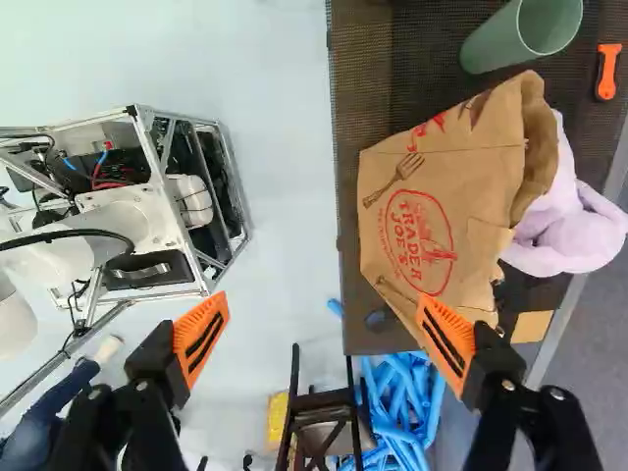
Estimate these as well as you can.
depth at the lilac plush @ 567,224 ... 0.400 m
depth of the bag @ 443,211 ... 0.311 m
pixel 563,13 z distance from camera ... 0.282 m
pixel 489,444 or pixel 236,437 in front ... pixel 489,444
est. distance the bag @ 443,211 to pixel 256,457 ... 2.868 m
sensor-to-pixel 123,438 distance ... 0.104 m
